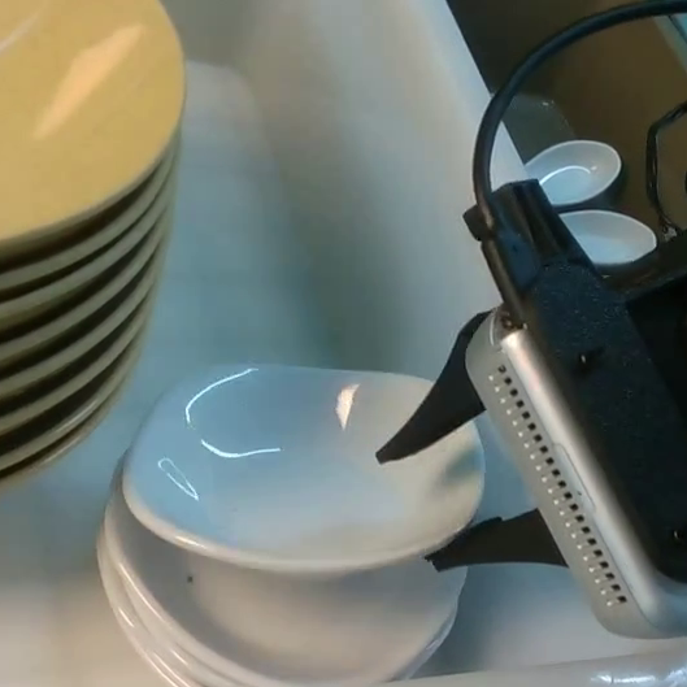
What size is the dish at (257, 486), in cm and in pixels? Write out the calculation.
True size: about 12.9 cm
Edge pixels: (125, 458), (484, 483)
Size in pixels = sqrt((484 - 125)^2 + (483 - 458)^2) = 360 px
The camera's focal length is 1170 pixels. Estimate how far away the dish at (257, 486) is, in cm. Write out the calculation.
Distance = focal length * true size / size in pixels = 1170 * 12.9 / 360 = 41.9 cm
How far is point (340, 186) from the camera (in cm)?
58.3
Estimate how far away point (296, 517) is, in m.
0.419
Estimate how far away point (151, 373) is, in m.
0.542
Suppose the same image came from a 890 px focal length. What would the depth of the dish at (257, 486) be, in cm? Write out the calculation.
Distance = focal length * true size / size in pixels = 890 * 12.9 / 360 = 31.9 cm
